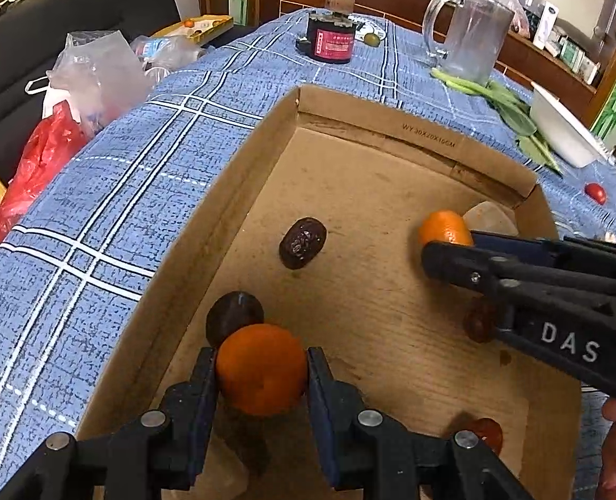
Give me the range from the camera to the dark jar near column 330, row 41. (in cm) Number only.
31.8
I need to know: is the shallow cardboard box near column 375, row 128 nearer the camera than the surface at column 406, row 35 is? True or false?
true
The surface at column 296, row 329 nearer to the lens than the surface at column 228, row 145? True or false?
true
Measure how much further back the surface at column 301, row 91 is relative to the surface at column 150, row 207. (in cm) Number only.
4.3
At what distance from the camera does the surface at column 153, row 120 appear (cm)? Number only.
21.6
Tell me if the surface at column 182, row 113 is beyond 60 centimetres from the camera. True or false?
false
